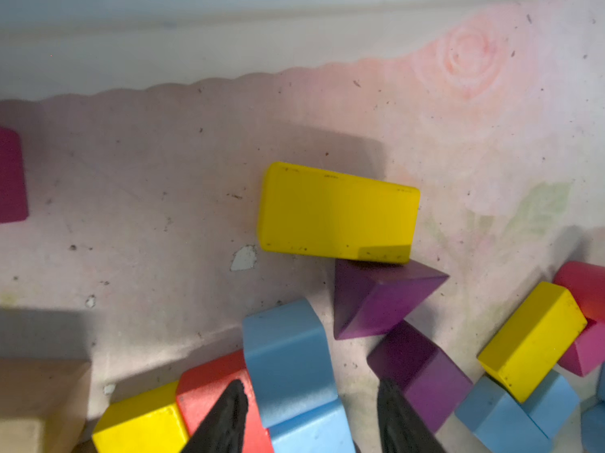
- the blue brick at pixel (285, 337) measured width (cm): 3
